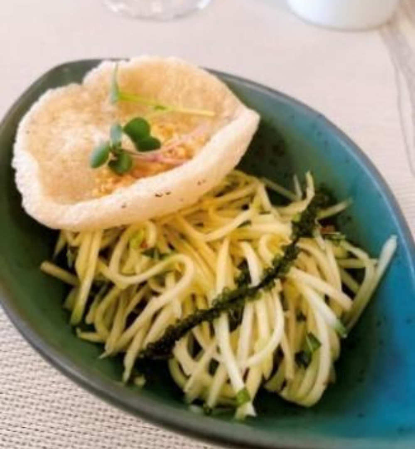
Measured in 3D, the distance from the green sprout leaf @ (x=114, y=87) to the microgreen sprout @ (x=148, y=102) is 0.014 meters.
The range from the camera to the microgreen sprout @ (x=148, y=102) is 0.442 meters.
Relative to point (x=288, y=383), point (x=82, y=91) is further back by 0.060 meters.
The green sprout leaf @ (x=114, y=87) is at a depth of 0.437 meters.
From where the picture was taken, point (x=391, y=296) is about 0.390 meters away.
Measured from the camera, point (x=188, y=252) is 0.410 meters away.
